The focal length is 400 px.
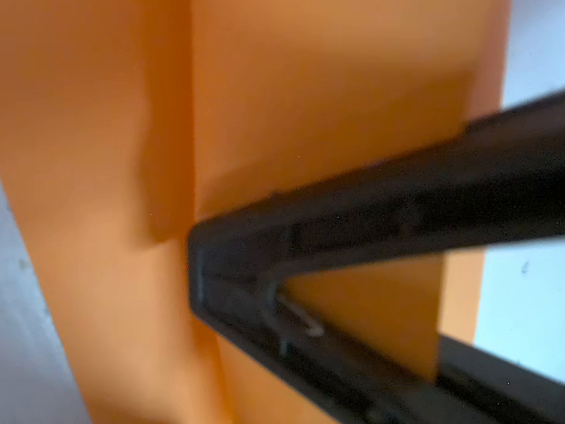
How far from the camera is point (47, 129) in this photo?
0.054 m

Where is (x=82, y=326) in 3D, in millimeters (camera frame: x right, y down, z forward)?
(-36, 19, 65)

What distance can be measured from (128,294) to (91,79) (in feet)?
0.116

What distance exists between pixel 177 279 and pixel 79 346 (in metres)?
0.022

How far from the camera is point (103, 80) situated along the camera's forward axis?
5.7cm

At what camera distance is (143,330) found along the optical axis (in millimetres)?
73

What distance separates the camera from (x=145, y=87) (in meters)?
0.062

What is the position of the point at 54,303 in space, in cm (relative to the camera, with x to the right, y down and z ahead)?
(-3.9, 1.5, 6.1)

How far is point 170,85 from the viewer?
0.065 m

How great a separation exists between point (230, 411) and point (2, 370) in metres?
0.056

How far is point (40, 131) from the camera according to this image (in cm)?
5.3

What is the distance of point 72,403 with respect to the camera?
67 millimetres

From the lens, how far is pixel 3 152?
5.0 centimetres

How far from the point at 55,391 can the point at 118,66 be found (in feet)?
0.181

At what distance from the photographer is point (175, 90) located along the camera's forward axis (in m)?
0.066

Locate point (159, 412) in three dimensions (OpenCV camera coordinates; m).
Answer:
(-0.027, 0.041, 0.082)
